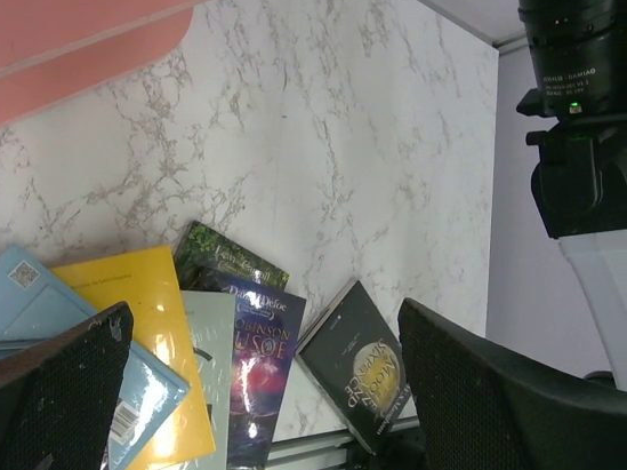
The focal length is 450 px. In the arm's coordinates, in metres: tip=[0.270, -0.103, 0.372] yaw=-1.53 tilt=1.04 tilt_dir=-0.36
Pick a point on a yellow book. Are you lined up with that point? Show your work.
Yellow book: pixel (141, 278)
Where the gripper would land, going straight down: (75, 283)
Error right in the picture ≈ 0.059 m
Error up in the picture ≈ 0.004 m
Picture right, in the arm's axes = (cos(yaw), sin(yaw)) = (cos(-1.53), sin(-1.53)) = (0.041, -0.999)
Picture up, in the arm's axes = (-sin(yaw), cos(yaw)) = (0.999, 0.041)
Move = error right × picture right + error up × picture up = 0.059 × (0.041, -0.999) + 0.004 × (0.999, 0.041) = (0.006, -0.059) m
Goal = tip + move = (0.270, -0.103) + (0.006, -0.059) = (0.276, -0.162) m
Distance to move = √(0.006² + (-0.059)²) = 0.059 m
Lined up (within 0.02 m)? 0.059 ≥ 0.02, so no
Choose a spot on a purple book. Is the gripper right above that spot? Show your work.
Purple book: pixel (270, 312)
Where the gripper would land, going straight down: (75, 283)
Error right in the picture ≈ 0.224 m
Error up in the picture ≈ -0.041 m
Picture right, in the arm's axes = (cos(yaw), sin(yaw)) = (cos(-1.53), sin(-1.53)) = (0.041, -0.999)
Picture up, in the arm's axes = (-sin(yaw), cos(yaw)) = (0.999, 0.041)
Move = error right × picture right + error up × picture up = 0.224 × (0.041, -0.999) + (-0.041) × (0.999, 0.041) = (-0.032, -0.225) m
Goal = tip + move = (0.270, -0.103) + (-0.032, -0.225) = (0.238, -0.328) m
Distance to move = √((-0.032)² + (-0.225)²) = 0.227 m
Lined up (within 0.02 m)? 0.227 ≥ 0.02, so no
